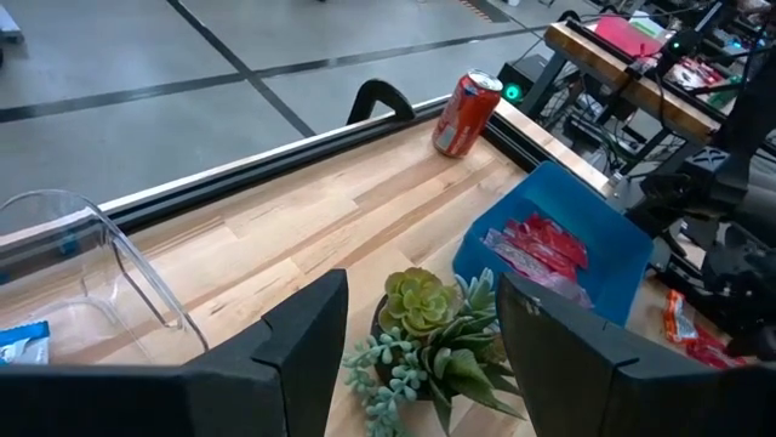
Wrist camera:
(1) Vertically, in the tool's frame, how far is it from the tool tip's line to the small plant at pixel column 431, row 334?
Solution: 12.8 cm down.
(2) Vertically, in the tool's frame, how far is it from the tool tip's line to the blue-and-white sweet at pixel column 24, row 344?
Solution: 11.2 cm down.
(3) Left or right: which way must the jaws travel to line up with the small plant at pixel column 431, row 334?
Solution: Right.
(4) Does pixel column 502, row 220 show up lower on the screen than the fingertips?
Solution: No.
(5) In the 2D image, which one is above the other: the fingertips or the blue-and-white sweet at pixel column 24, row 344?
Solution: The fingertips.
